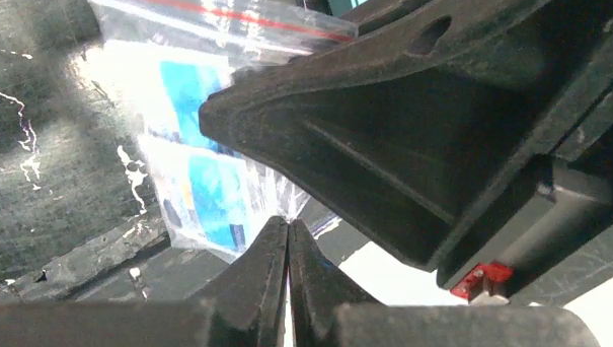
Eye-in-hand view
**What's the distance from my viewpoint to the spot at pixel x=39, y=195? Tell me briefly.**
Its depth is about 0.212 meters.

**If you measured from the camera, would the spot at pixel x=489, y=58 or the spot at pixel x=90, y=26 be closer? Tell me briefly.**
The spot at pixel x=489, y=58 is in front.

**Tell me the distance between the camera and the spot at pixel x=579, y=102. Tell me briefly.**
I'd say 0.070 meters.

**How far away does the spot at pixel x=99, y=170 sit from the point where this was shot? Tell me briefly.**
Around 0.229 meters.

